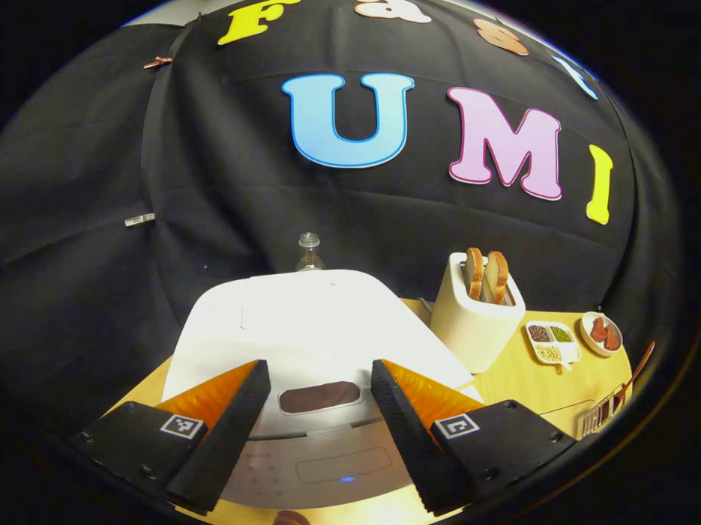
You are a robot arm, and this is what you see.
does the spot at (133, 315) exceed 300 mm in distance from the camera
yes

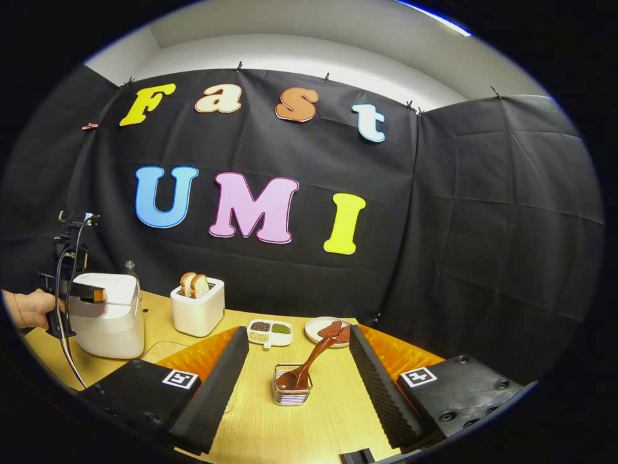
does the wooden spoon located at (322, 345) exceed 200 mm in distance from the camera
yes

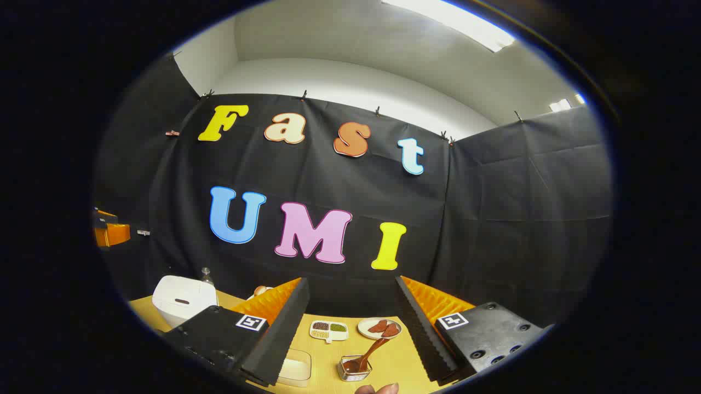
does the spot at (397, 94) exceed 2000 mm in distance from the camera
no

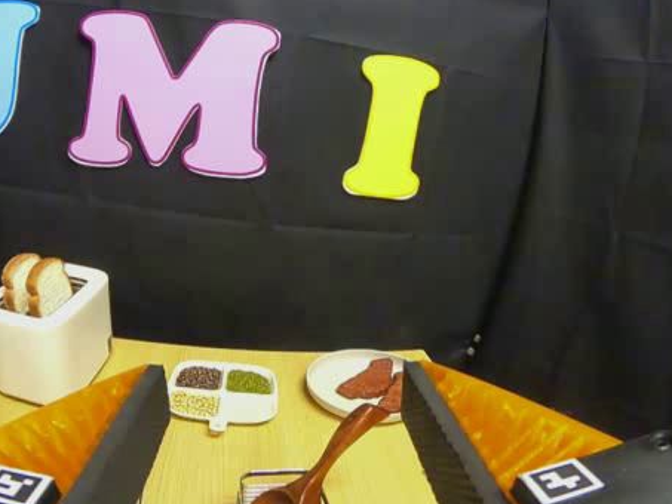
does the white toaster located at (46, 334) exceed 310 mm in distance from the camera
yes

